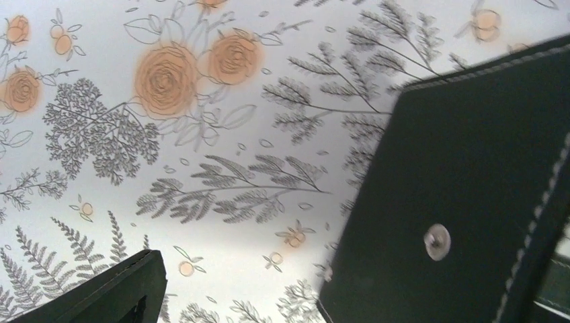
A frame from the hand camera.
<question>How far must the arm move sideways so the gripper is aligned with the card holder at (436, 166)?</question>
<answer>It's 4.6 cm to the right.</answer>
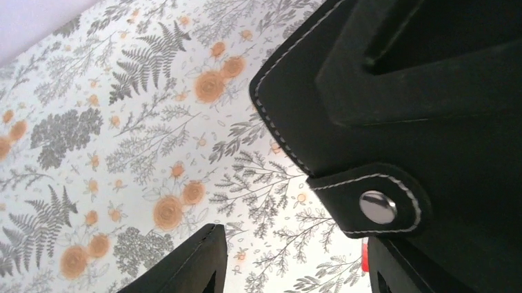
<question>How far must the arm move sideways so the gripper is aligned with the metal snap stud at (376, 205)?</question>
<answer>It's 1.9 cm to the right.</answer>
